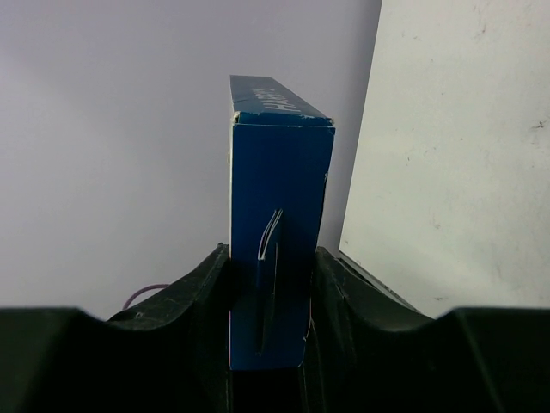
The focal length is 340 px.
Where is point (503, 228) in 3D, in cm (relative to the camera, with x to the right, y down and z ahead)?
(27.7, 2.8, 40.3)

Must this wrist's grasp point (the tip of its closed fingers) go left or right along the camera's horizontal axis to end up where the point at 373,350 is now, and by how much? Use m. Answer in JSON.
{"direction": "right", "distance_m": 0.018}

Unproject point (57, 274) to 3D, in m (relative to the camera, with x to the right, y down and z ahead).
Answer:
(-0.450, 0.145, 0.697)

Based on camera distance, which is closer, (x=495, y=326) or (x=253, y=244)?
(x=495, y=326)

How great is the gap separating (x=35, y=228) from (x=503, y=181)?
801 mm

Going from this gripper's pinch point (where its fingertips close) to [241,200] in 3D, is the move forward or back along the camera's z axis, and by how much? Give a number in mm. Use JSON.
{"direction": "back", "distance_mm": 33}

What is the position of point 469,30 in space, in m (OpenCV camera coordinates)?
(0.279, -0.248, 0.475)

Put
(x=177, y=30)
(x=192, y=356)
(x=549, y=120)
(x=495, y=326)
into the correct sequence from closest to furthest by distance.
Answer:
(x=495, y=326), (x=192, y=356), (x=549, y=120), (x=177, y=30)

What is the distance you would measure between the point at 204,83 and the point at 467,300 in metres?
0.60

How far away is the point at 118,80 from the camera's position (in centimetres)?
64.6

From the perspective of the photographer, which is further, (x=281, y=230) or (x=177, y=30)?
(x=177, y=30)

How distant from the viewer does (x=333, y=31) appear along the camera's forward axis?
0.74 metres

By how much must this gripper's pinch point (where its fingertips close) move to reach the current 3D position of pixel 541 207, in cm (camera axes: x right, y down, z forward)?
(29.3, -1.6, 21.2)

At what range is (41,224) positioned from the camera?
2.192ft

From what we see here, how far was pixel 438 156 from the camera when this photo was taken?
51.5 centimetres

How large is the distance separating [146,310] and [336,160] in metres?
0.76

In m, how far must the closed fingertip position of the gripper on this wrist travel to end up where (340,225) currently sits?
0.72

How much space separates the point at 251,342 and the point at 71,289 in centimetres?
71.7

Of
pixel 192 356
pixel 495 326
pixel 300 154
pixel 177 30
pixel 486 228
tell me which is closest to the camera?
pixel 495 326

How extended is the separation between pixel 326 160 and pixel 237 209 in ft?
0.11

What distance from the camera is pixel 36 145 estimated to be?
0.64 metres

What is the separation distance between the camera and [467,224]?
0.45 metres

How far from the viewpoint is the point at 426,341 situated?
39 millimetres

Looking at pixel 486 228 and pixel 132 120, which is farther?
pixel 132 120

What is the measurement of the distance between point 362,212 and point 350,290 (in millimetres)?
649

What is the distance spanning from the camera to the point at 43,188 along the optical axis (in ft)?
2.15

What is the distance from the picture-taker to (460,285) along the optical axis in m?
0.46
